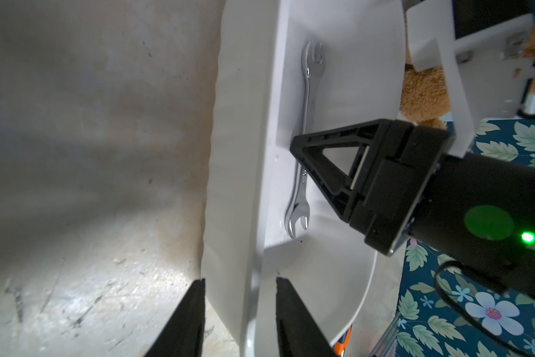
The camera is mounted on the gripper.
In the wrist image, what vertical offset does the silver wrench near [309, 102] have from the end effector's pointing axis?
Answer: Up 5.3 centimeters
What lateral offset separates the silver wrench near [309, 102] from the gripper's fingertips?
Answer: Right 5.8 centimeters
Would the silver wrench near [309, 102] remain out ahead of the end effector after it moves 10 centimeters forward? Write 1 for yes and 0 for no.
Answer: 1
